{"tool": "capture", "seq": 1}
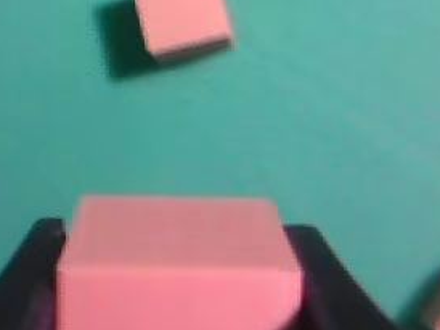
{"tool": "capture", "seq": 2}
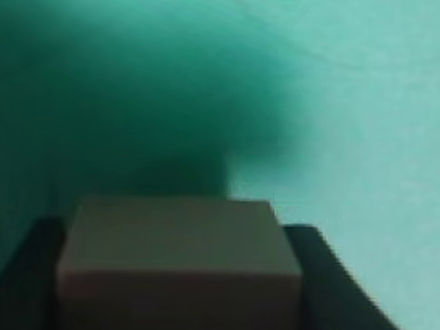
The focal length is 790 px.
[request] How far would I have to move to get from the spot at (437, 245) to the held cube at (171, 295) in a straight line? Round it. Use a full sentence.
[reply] The actual distance between the spot at (437, 245) and the held cube at (171, 295) is close to 7 centimetres.
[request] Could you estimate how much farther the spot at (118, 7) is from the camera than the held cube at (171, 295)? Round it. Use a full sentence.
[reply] The spot at (118, 7) is more remote from the camera than the held cube at (171, 295) by 3 centimetres.
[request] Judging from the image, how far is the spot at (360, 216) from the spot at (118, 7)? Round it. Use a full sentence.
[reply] A straight line from the spot at (360, 216) to the spot at (118, 7) would be 6 centimetres long.
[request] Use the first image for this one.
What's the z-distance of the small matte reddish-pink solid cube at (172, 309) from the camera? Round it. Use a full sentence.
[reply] The camera is separated from the small matte reddish-pink solid cube at (172, 309) by 10 centimetres.
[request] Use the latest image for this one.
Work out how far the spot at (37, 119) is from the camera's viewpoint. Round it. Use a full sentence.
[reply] From where the picture was taken, the spot at (37, 119) is about 13 centimetres away.
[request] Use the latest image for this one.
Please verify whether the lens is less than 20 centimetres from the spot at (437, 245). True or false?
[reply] true
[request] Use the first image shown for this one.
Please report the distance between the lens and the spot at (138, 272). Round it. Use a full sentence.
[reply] The distance between the lens and the spot at (138, 272) is 10 centimetres.
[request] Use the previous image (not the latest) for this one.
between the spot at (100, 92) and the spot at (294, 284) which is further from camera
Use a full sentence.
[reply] Comparing the spot at (294, 284) and the spot at (100, 92), the more distant object is the spot at (100, 92).
